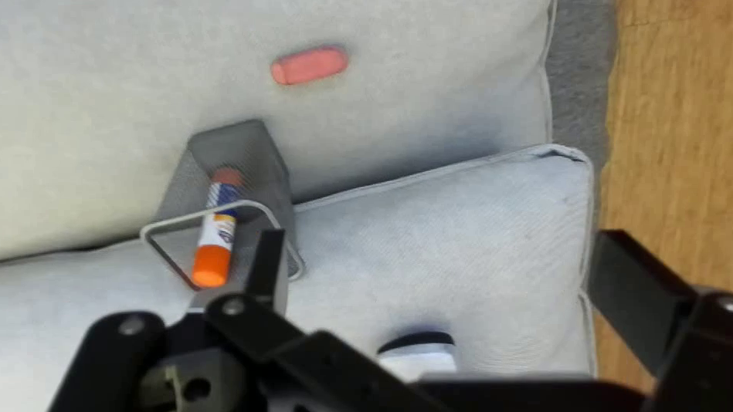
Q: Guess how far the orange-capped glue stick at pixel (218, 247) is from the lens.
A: 17.4 inches
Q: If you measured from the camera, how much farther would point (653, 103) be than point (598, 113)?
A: 18.7 inches
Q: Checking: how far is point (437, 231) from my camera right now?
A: 16.9 inches
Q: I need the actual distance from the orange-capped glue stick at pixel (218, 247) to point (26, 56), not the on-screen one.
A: 8.3 inches
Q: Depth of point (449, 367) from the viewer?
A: 16.8 inches
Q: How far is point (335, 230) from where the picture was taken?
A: 17.8 inches
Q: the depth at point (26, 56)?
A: 16.7 inches
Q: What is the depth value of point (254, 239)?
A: 18.9 inches
